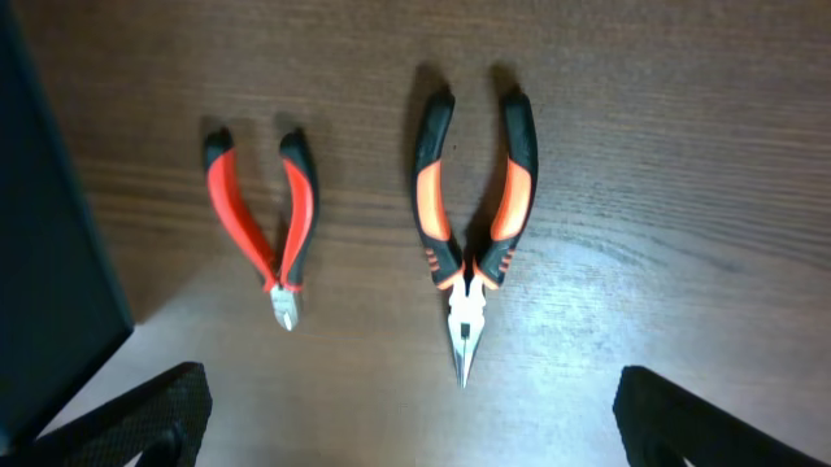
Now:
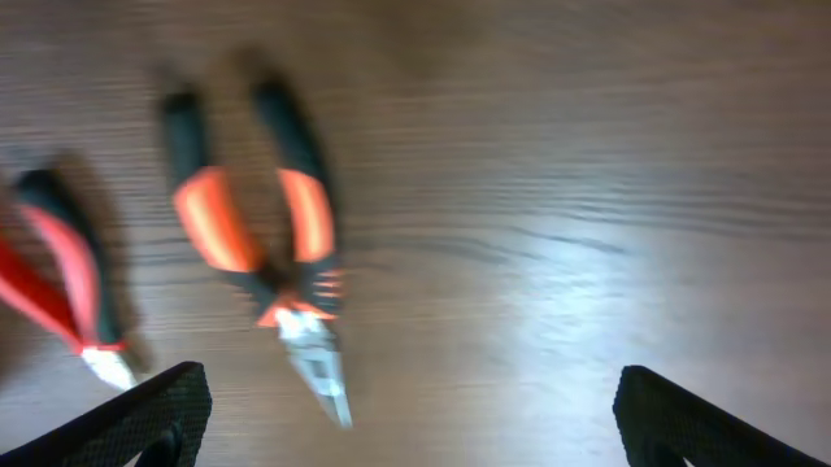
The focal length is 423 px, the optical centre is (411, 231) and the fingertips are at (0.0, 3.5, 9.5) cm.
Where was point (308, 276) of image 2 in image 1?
[491, 252]
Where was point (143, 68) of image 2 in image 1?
[413, 67]
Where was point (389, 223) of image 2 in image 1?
[560, 219]
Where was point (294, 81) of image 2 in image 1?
[529, 97]
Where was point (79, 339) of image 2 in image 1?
[275, 277]
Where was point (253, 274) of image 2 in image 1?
[449, 243]
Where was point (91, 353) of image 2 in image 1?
[277, 291]
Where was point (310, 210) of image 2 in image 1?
[516, 199]
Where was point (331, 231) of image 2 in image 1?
[523, 218]
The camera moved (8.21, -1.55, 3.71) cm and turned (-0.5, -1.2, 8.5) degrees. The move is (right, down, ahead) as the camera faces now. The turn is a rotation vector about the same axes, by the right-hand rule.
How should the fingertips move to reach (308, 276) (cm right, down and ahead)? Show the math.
Same point in image 1: (491, 252)
Lens distortion: small
With the camera's turn undone = (491, 252) rotated by (0.5, 1.2, -8.5) degrees = (502, 236)
Parallax in x = 502 - 308 = 194 px
Pixels from centre = 502 - 411 = 91 px
Depth = (focal length * move right - pixels from centre * move ahead) / parallax = (423 * 8.21 - 91 * 3.71) / 194 = (3472.83 - 337.61) / 194 = 3135.22 / 194 = 16.2 cm
Right of the camera = (x - centre x) * depth / focal length = (308 - 411) * 16.2 / 423 = -3.9 cm
Down from the camera = (y - centre y) * depth / focal length = (276 - 231) * 16.2 / 423 = 1.7 cm
From the fingertips = (right, down, depth) - fingertips = (-3.9, 1.7, 16.2) - (0.0, 3.5, 9.5) = (-3.9, -1.8, 6.7) cm
Between the fingers? no
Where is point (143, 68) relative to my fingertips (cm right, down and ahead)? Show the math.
Same point in image 1: (413, 67)
Lens distortion: small
With the camera's turn undone = (413, 67) rotated by (0.5, 1.2, -8.5) degrees = (397, 64)
Parallax in x = 397 - 143 = 254 px
Pixels from centre = 397 - 411 = -14 px
Depth = (focal length * move right - pixels from centre * move ahead) / parallax = (423 * 8.21 - (-14) * 3.71) / 254 = (3472.83 - (-51.94)) / 254 = 3524.77 / 254 = 13.9 cm
Right of the camera: about -8.9 cm
Down from the camera: about -5.5 cm
From the fingertips = (right, down, depth) - fingertips = (-8.9, -5.5, 13.9) - (0.0, 3.5, 9.5) = (-8.9, -9.0, 4.4) cm
Between the fingers? no
